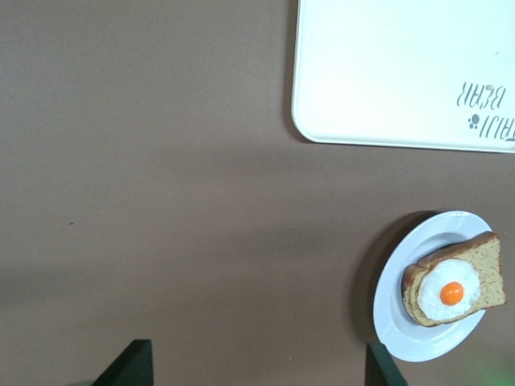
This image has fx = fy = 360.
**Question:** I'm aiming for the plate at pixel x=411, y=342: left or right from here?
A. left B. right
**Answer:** B

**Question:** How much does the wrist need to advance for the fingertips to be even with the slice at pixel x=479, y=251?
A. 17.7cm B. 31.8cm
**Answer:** B

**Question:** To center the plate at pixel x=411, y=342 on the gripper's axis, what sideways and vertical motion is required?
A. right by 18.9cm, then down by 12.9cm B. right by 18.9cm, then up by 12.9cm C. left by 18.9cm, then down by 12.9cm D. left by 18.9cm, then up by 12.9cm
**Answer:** A

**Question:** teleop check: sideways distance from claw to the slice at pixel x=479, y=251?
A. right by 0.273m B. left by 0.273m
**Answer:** A

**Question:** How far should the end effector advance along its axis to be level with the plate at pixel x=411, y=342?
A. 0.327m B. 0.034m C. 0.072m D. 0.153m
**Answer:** A

